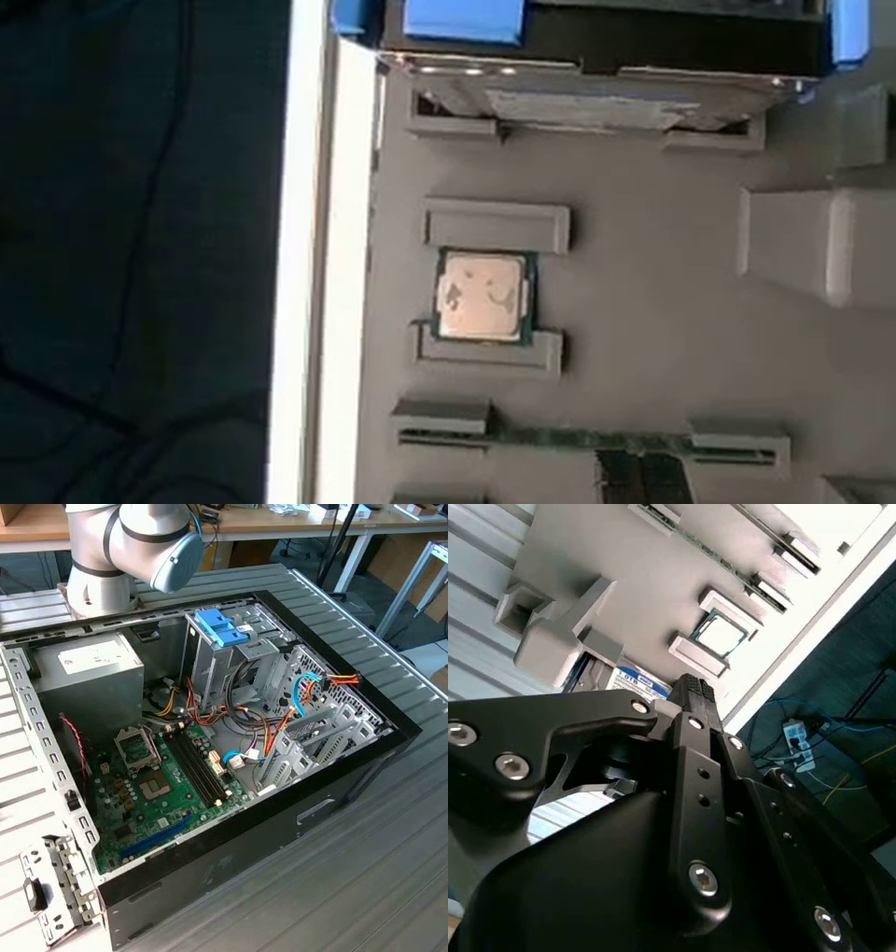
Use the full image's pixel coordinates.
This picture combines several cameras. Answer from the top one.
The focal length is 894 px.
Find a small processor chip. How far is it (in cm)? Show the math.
Location: (480, 298)
Edge pixels: (434, 293), (527, 300)
Apparent size = √((527 - 434)² + (300 - 293)²) = 93 px
Real size ≈ 3.5 cm
Depth = focal length × real size / apparent size = 894 × 3.5 / 93 = 33.6 cm
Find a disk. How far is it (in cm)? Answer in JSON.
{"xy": [595, 37], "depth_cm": 20.0}
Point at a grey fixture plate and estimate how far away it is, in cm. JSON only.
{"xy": [870, 363], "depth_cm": 34.6}
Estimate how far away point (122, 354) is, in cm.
115.1
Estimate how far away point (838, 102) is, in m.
0.35
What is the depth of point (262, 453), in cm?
115.4
